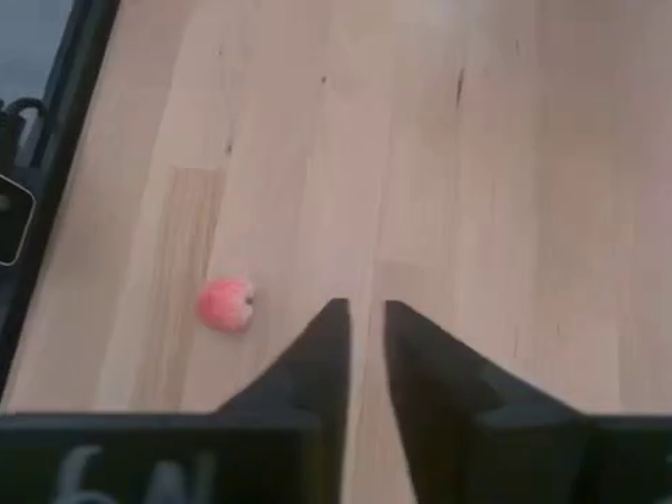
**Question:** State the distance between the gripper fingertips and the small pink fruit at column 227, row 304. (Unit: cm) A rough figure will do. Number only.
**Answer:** 14

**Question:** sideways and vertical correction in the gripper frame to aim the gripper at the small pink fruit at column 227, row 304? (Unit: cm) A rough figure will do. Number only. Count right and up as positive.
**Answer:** (-6, -5)

